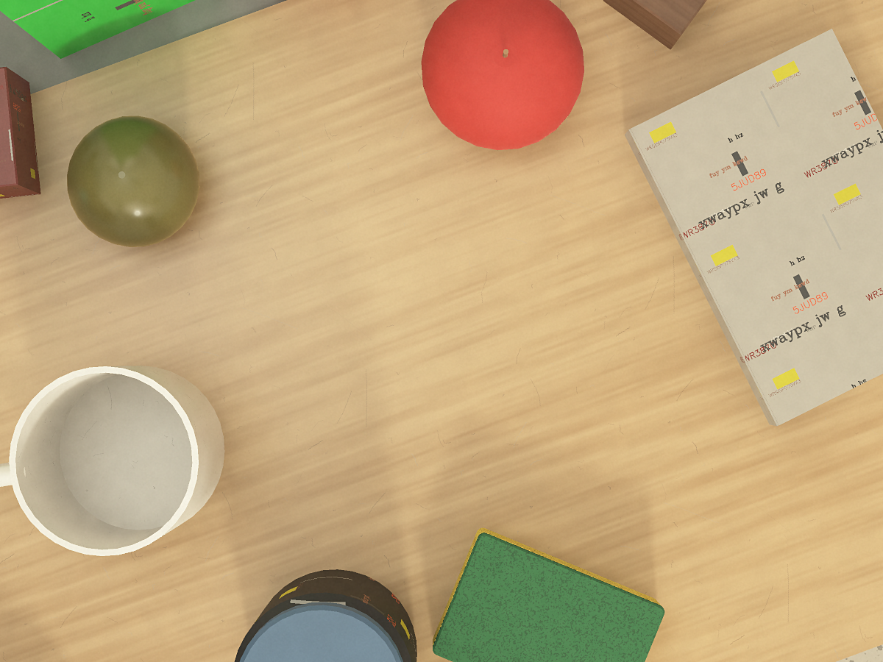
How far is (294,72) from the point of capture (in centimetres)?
94.4

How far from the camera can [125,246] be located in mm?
907

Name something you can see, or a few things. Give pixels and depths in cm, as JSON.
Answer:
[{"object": "sponge", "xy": [540, 610], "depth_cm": 90.7}, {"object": "book", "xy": [781, 220], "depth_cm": 92.1}]

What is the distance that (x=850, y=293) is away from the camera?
92.1 cm

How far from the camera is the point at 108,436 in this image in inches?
36.90

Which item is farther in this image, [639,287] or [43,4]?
[639,287]

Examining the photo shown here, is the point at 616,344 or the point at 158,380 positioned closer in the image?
the point at 158,380

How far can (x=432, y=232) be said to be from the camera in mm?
943

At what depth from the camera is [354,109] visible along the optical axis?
94.4 centimetres

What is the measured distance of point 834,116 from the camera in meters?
0.922

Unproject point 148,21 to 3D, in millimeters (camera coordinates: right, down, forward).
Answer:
(-155, -164, 946)

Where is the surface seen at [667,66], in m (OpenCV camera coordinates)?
(0.120, -0.140, 0.945)

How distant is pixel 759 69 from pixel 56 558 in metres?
0.447

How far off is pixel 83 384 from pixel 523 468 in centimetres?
23.2

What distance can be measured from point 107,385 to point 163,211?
10.8cm

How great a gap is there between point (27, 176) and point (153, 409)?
13.7cm

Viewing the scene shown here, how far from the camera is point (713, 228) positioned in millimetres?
921

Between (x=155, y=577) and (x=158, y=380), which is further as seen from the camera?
(x=155, y=577)
